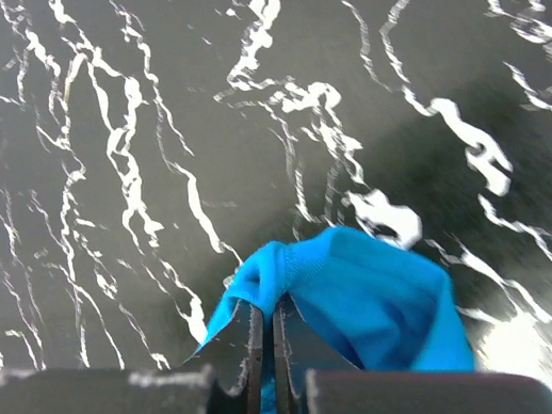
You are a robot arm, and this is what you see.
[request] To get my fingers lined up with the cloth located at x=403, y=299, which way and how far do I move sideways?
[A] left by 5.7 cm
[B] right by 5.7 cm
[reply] [B] right by 5.7 cm
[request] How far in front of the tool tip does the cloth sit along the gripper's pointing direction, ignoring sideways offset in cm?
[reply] 1.5 cm.
